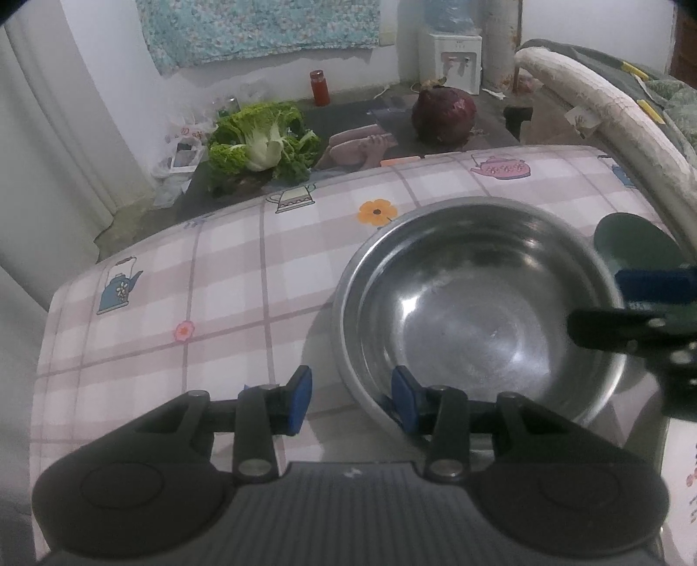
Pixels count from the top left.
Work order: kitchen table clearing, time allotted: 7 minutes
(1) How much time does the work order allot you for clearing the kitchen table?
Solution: The work order allots 7 minutes.
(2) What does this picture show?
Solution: It shows a gripper over a table with a checked cloth and a metal bowl, with some vegetables in the background.
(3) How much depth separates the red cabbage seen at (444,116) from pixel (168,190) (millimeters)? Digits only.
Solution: 893
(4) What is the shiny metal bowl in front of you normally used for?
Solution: It is normally used for holding, mixing or washing food.
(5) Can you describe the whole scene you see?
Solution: A shiny metal bowl sits on a table covered with a checked cloth printed with kettles and flowers, with a dark green round item beside it. Behind it are a leafy green vegetable, a round dark purple-red vegetable and a small red container. Black gripper parts with blue tips are in the foreground, and a patterned blue cloth hangs at the back.
